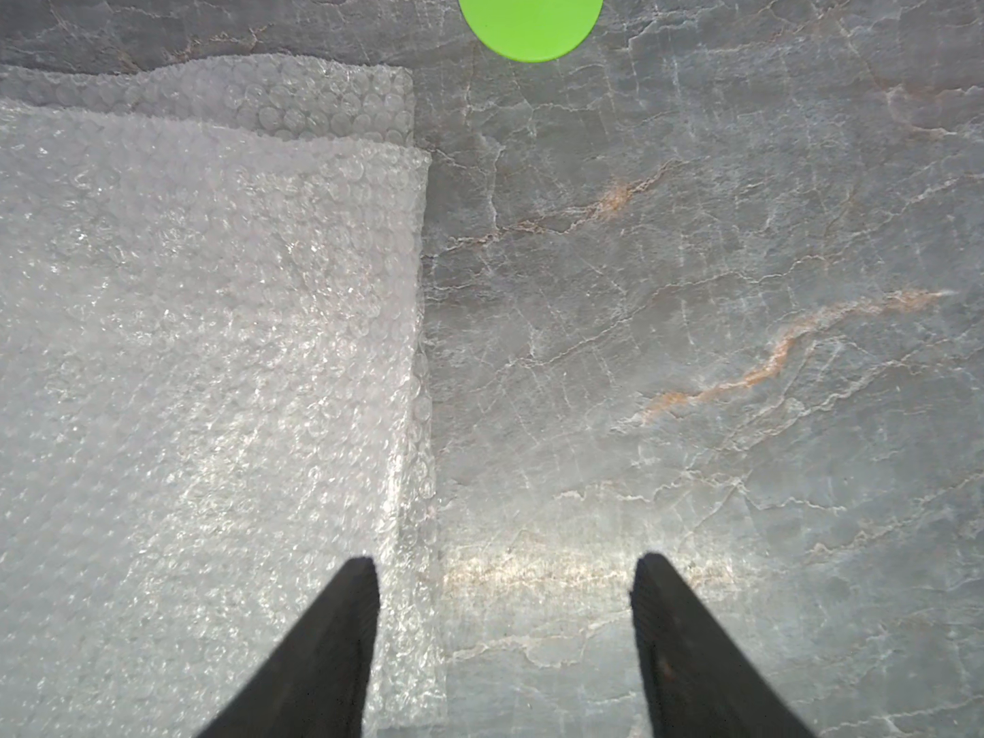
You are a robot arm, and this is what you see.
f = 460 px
In this image, the bubble wrap at pixel x=129, y=390 sits on the gripper's left.
The bubble wrap at pixel x=129, y=390 lies ahead of the gripper tips, along the gripper axis, by 4.5 inches.
